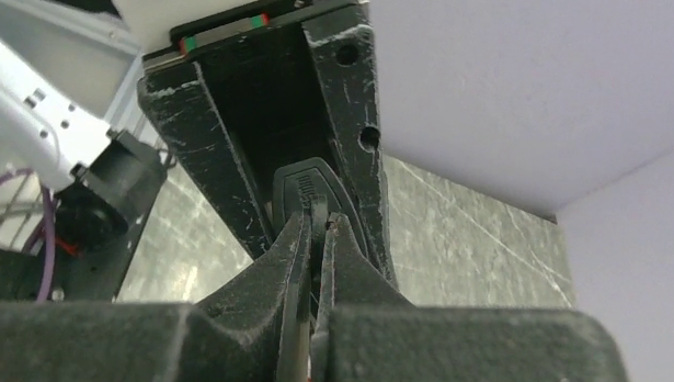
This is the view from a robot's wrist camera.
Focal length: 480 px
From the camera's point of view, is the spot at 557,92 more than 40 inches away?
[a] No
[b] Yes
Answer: a
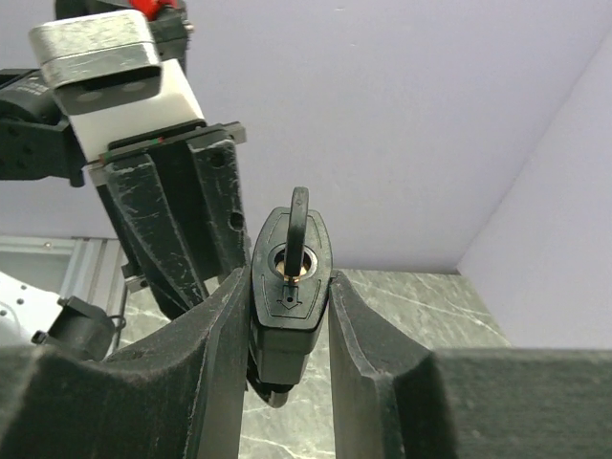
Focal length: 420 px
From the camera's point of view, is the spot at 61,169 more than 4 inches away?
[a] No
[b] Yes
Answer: b
